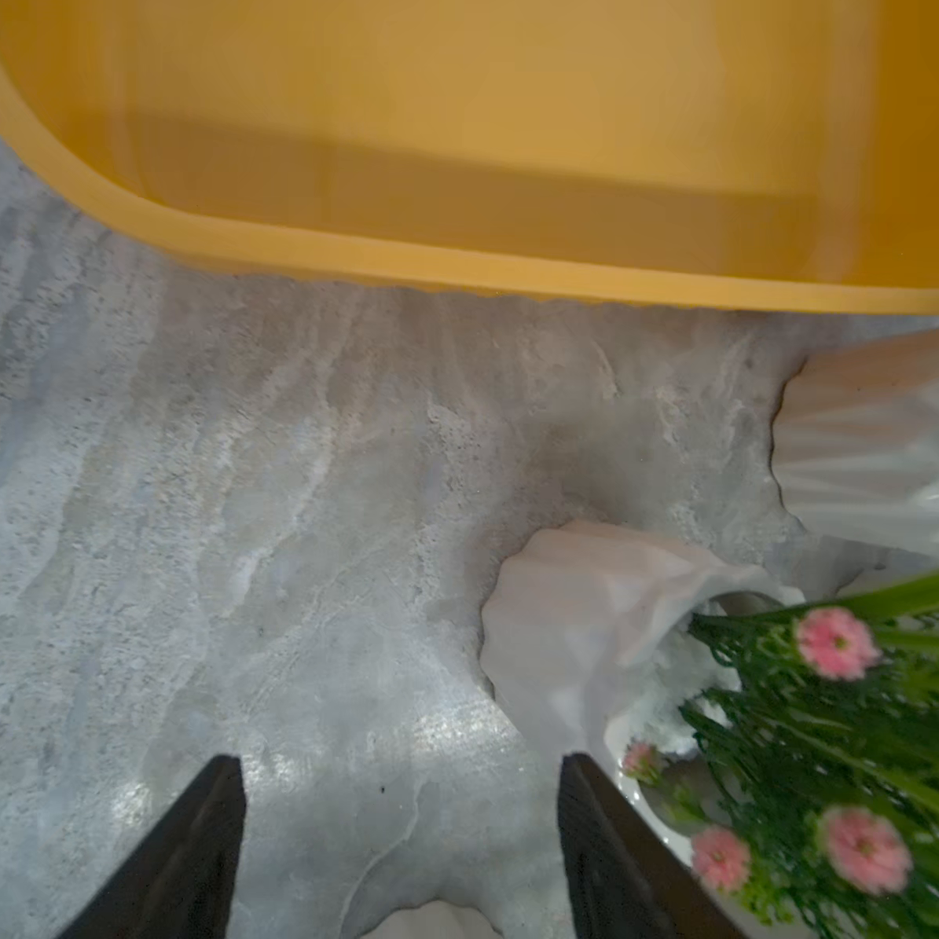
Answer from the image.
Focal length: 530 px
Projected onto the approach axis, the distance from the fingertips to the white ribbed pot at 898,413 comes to 13.2cm.
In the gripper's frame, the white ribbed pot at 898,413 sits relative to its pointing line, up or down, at 1.5cm up.
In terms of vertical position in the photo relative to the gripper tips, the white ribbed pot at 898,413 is further up.
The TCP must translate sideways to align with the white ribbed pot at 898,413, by 19.5cm right.
